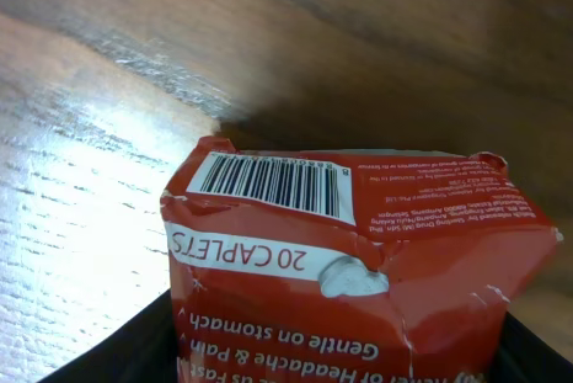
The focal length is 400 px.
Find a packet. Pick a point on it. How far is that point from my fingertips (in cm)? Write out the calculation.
Where the fingertips would meet: pixel (324, 306), depth: about 9.5 cm
Packet: pixel (355, 259), depth: about 6.1 cm
Forward = object depth - fingertip depth = 6.1 - 9.5 = -3.4 cm
Right of the fingertips: about 0.5 cm
Down from the fingertips: about -2.0 cm
Total distance = sqrt(forward^2 + right^2 + down^2) = sqrt((-3.4)^2 + 0.5^2 + (-2.0)^2) = 4.0 cm
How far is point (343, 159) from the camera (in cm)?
7.9
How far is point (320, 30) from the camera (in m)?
0.089
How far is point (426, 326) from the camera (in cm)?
6.3
